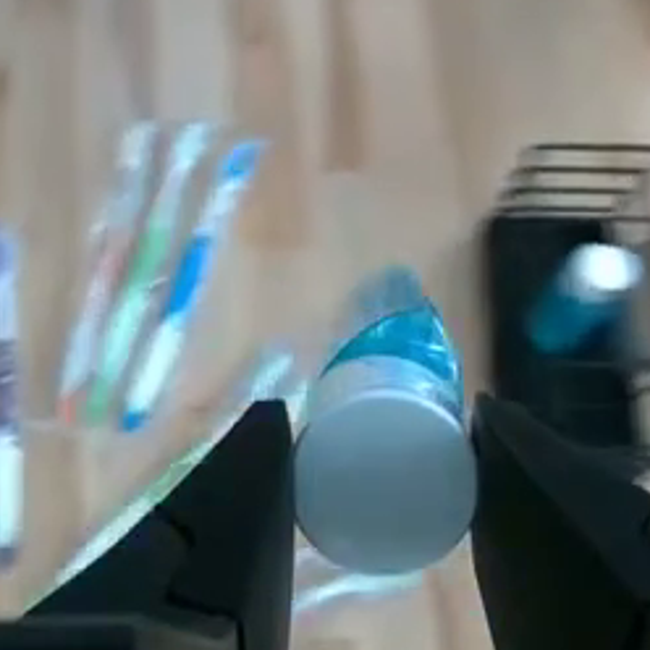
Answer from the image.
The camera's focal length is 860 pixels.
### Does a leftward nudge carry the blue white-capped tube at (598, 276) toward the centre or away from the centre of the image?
toward the centre

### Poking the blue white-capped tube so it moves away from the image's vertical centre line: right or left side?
left

